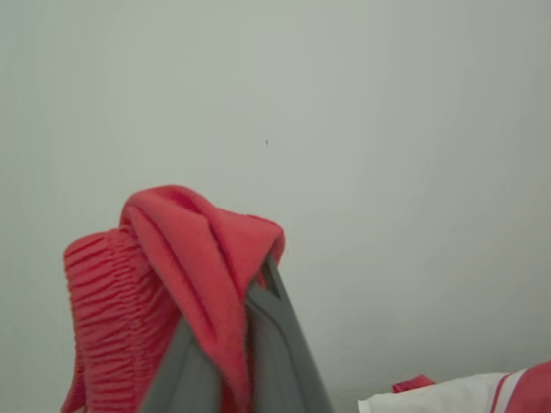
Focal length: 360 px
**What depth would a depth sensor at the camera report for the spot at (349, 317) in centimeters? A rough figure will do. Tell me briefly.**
Depth: 63 cm.

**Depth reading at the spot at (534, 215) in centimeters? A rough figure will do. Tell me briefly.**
The spot at (534, 215) sits about 61 cm away.

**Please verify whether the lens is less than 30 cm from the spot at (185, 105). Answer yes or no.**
No

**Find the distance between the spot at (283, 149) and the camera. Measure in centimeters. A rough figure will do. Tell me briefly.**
Estimated at 56 cm.

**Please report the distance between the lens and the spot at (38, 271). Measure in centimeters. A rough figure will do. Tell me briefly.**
58 cm from the camera.

